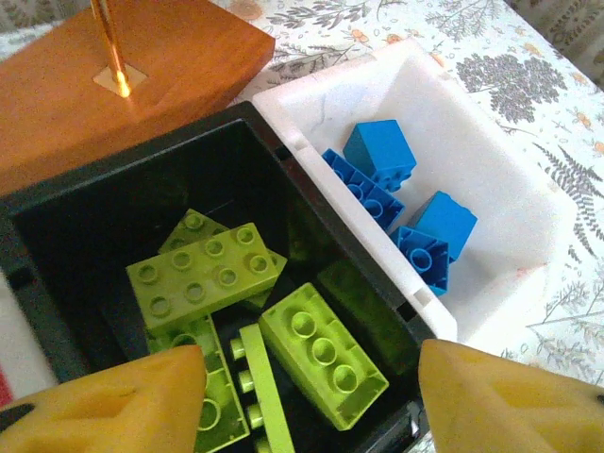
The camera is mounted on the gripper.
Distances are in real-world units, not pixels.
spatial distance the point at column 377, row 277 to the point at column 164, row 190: 4.2 inches
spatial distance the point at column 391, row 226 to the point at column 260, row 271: 4.2 inches
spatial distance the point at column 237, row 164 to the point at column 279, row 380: 4.7 inches
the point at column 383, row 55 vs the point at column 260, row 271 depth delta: 1.6 inches
